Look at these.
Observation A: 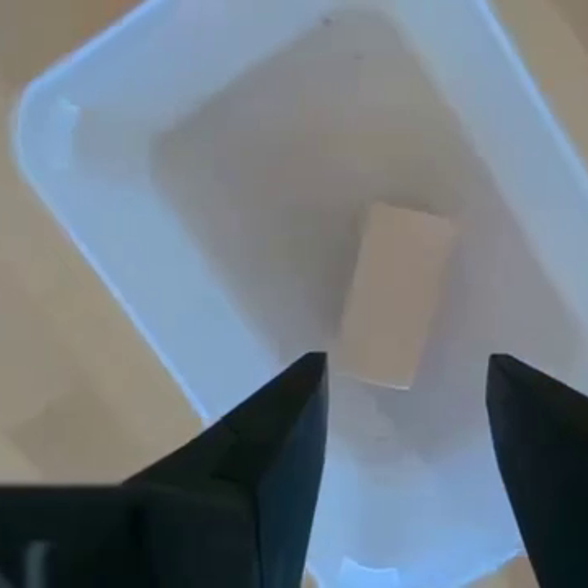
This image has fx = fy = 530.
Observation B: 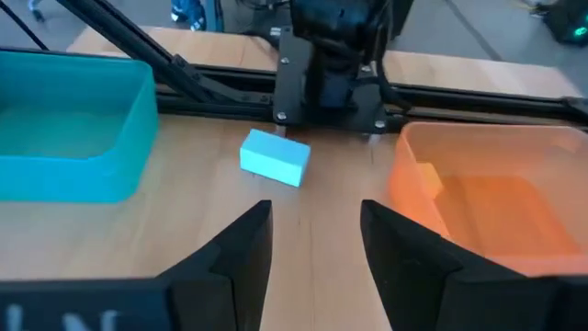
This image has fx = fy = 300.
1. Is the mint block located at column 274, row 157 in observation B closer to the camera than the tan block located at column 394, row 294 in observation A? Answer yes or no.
no
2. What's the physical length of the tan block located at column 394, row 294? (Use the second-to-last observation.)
6.3 cm
